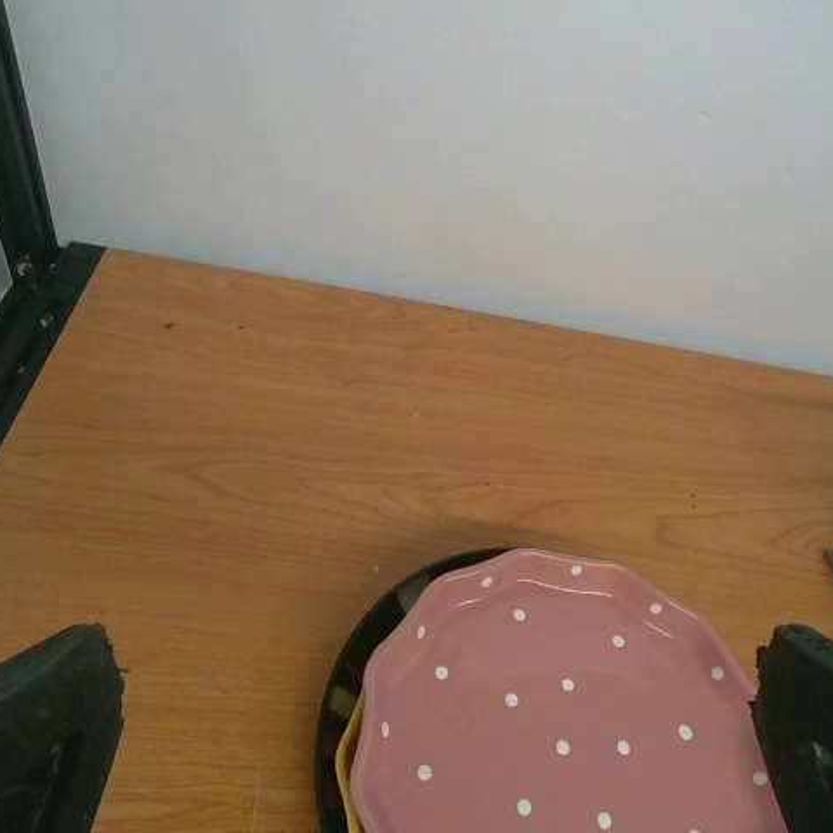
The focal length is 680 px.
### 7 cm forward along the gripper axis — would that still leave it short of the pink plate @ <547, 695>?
Yep.

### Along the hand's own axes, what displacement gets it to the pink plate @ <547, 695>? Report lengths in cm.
Right 5 cm, down 18 cm, forward 16 cm.

